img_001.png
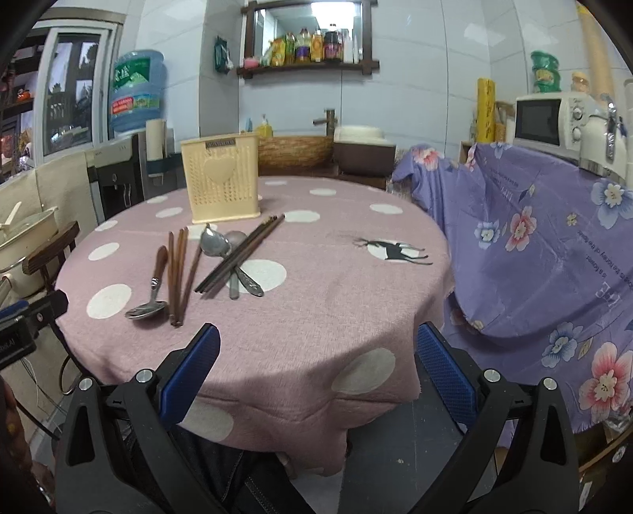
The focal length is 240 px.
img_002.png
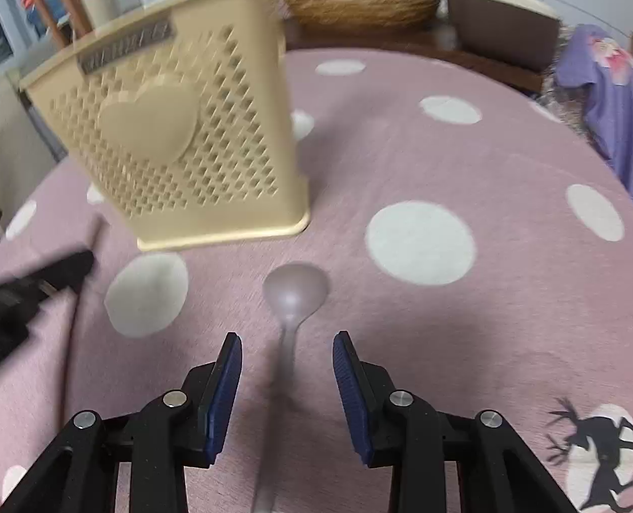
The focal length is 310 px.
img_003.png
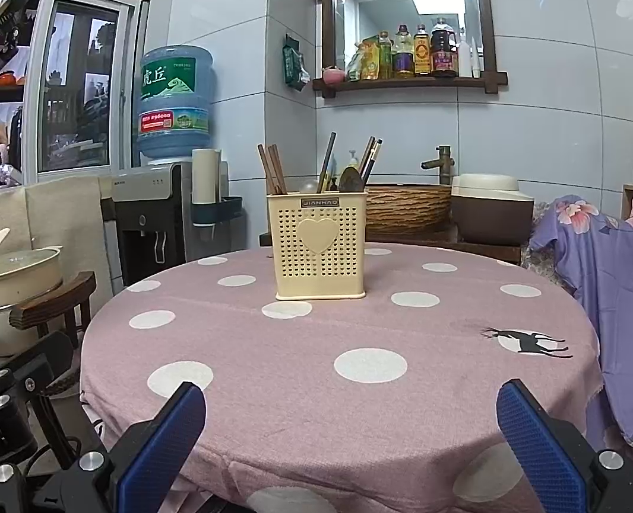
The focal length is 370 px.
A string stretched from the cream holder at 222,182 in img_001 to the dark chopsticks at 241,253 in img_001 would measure 178 millimetres.
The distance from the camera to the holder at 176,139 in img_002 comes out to 139 millimetres.
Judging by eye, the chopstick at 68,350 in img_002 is 163 millimetres from the camera.
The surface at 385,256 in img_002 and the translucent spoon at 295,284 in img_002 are 57 millimetres apart.
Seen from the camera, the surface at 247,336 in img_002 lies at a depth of 163 millimetres.
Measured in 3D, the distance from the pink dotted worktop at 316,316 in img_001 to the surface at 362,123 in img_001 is 1255 millimetres.
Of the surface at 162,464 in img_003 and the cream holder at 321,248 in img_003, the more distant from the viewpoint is the cream holder at 321,248 in img_003.
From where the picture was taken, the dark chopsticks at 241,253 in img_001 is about 298 millimetres away.
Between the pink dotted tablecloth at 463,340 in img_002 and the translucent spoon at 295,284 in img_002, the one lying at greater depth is the translucent spoon.
